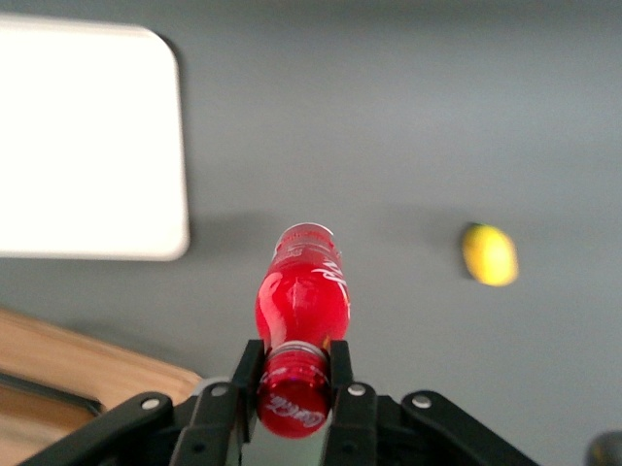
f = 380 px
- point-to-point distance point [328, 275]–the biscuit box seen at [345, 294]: No biscuit box in this image
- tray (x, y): [88, 136]
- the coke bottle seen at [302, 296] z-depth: 161 mm
